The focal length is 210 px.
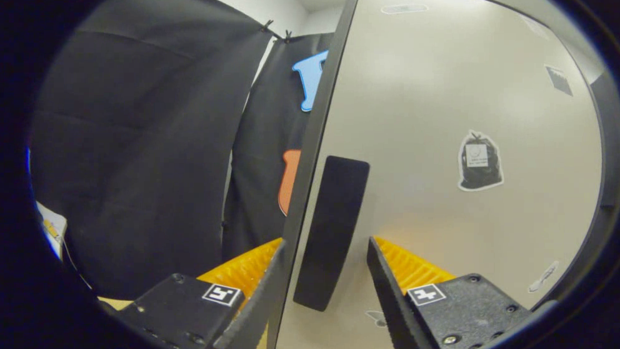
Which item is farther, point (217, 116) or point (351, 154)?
point (217, 116)

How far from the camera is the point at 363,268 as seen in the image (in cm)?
14.6

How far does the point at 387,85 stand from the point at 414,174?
95mm

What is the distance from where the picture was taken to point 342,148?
0.165 metres

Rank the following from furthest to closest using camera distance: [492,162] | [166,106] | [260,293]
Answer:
1. [166,106]
2. [492,162]
3. [260,293]

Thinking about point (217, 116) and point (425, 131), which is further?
point (217, 116)

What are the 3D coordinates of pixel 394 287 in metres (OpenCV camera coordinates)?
(0.042, 0.067, 0.082)

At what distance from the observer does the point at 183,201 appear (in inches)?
20.36

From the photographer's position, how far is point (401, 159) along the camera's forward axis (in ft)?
0.487

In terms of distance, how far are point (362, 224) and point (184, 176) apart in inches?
21.89

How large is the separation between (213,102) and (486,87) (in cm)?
64.7

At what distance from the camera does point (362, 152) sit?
16.0cm

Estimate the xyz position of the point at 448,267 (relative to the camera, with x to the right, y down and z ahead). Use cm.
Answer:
(10.8, 8.8, 11.7)

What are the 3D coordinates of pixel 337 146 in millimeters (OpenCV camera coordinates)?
(23, -27, 167)

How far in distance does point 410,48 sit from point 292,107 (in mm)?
449

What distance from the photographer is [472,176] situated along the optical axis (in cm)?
11.8

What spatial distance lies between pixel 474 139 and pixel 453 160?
2.8 cm

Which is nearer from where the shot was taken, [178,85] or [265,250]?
[265,250]

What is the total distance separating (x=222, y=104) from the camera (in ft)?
1.790

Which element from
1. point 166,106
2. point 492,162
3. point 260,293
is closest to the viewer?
point 260,293

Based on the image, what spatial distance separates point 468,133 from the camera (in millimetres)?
122

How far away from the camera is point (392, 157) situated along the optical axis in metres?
0.152

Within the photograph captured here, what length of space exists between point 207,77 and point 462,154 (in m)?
0.674
